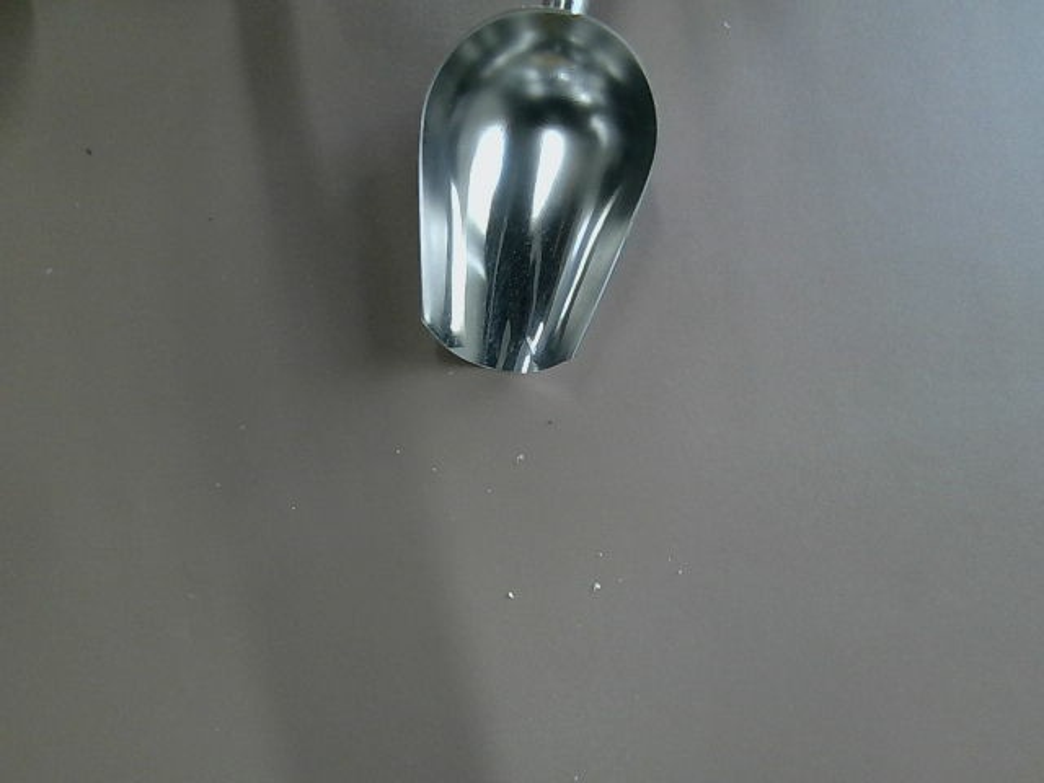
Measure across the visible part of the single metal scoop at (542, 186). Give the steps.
Real size ≈ 9.5 cm
Endpoints: (418, 186), (645, 186)
Size in pixels = 645 − 418 = 227 px
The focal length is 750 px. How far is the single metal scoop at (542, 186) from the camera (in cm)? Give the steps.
Depth = focal length × real size / size in pixels = 750 × 9.5 / 227 = 31.4 cm
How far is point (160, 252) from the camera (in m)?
0.349
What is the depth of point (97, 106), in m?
0.350
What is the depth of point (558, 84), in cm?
31.7
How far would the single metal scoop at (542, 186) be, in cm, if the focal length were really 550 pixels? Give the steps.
Depth = focal length × real size / size in pixels = 550 × 9.5 / 227 = 23.0 cm
